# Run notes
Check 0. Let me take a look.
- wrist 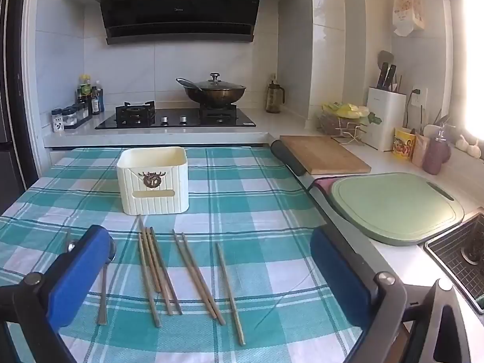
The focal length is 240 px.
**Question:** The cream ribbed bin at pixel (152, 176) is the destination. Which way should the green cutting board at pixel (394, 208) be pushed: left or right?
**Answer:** Left.

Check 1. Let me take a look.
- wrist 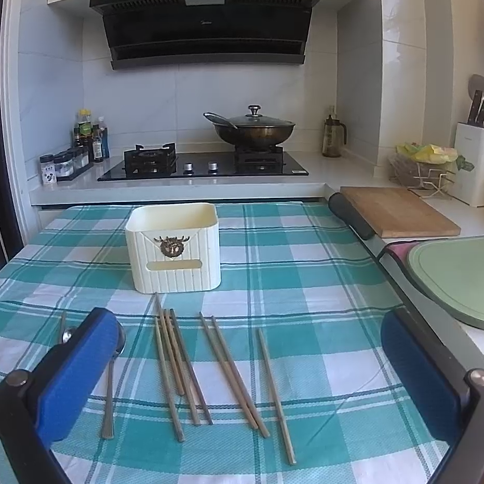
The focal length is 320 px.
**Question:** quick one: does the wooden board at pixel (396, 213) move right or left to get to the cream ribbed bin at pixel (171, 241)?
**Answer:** Left.

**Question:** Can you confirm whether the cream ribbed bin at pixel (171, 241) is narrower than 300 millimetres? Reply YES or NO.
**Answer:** YES.

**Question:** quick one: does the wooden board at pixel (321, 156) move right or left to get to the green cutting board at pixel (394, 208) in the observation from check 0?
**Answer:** Right.

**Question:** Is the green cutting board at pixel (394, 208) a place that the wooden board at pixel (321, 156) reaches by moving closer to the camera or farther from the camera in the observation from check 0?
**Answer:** Closer.

